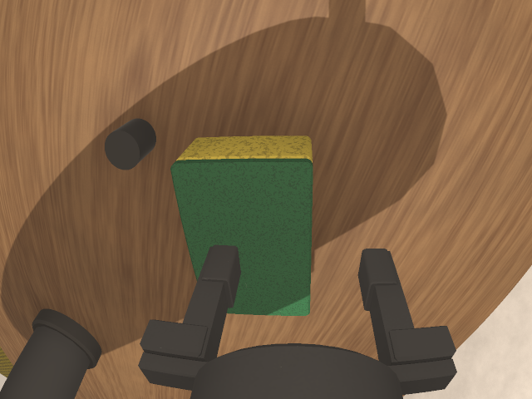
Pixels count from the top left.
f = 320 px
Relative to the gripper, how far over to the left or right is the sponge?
Left by 0.9 inches

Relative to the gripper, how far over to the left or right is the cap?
Left by 3.4 inches

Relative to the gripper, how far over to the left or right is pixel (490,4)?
Right by 4.0 inches

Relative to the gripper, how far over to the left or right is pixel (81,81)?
Left by 5.1 inches

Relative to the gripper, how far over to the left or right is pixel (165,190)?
Left by 3.3 inches

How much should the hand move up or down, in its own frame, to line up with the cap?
Up by 1.5 inches

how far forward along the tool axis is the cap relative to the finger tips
Around 1.6 inches

